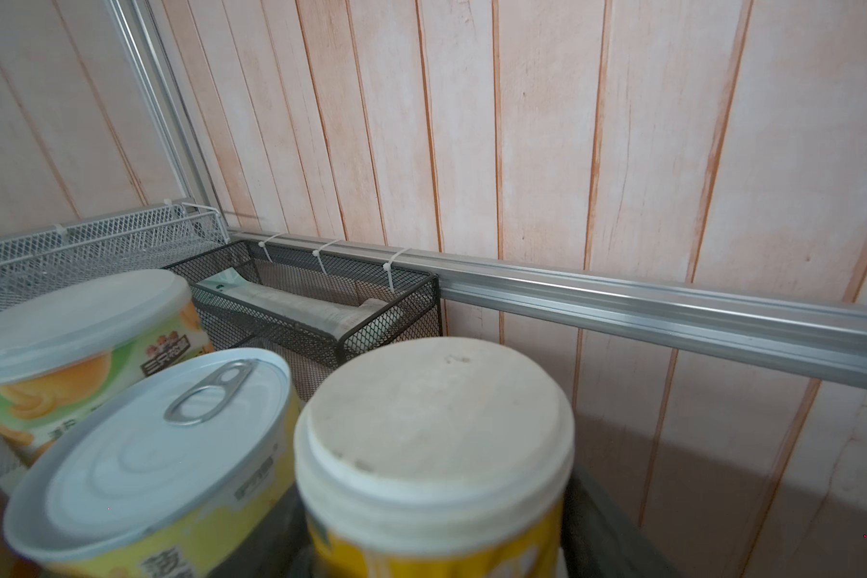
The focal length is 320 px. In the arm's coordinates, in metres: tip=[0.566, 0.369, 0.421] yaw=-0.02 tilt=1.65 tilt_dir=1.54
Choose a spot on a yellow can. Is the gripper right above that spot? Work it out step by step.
Yellow can: pixel (142, 498)
Going straight down, the gripper lands at: (436, 467)
Offset right in the picture ≈ -0.079 m
Offset up in the picture ≈ -0.007 m
Picture right, in the arm's axes = (cos(yaw), sin(yaw)) = (cos(-0.02), sin(-0.02)) = (1.000, -0.020)
Picture up, in the arm's axes = (-sin(yaw), cos(yaw)) = (0.020, 1.000)
Move = offset right · picture right + offset up · picture up = -0.079 · (1.000, -0.020) + (-0.007) · (0.020, 1.000) = (-0.079, -0.005) m
Target = tip + move = (0.566, 0.369) + (-0.079, -0.005) = (0.487, 0.364) m
Length of the move = √((-0.079)² + (-0.005)²) = 0.079 m
Lined up (within 0.02 m)? 0.079 ≥ 0.02, so no
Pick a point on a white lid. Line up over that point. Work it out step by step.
White lid: pixel (85, 318)
Going straight down, the gripper lands at: (436, 467)
Offset right in the picture ≈ -0.134 m
Offset up in the picture ≈ 0.045 m
Picture right, in the arm's axes = (cos(yaw), sin(yaw)) = (cos(-0.02), sin(-0.02)) = (1.000, -0.020)
Picture up, in the arm's axes = (-sin(yaw), cos(yaw)) = (0.020, 1.000)
Move = offset right · picture right + offset up · picture up = -0.134 · (1.000, -0.020) + 0.045 · (0.020, 1.000) = (-0.133, 0.048) m
Target = tip + move = (0.566, 0.369) + (-0.133, 0.048) = (0.433, 0.417) m
Length of the move = √((-0.133)² + 0.048²) = 0.141 m
Already lined up (within 0.02 m)? 0.141 ≥ 0.02, so no
